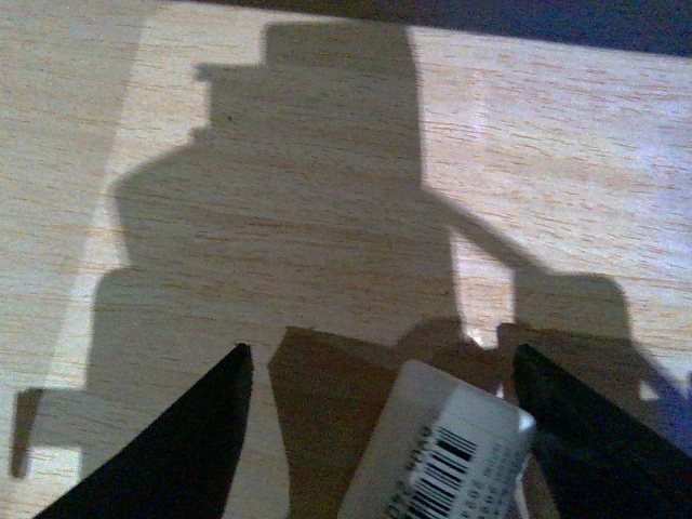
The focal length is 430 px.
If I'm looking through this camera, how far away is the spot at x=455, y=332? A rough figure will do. 109 mm.
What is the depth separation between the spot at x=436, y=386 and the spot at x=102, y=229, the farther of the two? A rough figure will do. 32 mm.
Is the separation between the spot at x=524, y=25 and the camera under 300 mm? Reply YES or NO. YES.
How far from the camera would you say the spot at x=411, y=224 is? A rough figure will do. 114 mm.
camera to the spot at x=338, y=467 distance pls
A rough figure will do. 106 mm.
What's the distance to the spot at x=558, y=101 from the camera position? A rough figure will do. 118 mm.
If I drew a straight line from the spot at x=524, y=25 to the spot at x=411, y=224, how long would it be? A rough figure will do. 67 mm.
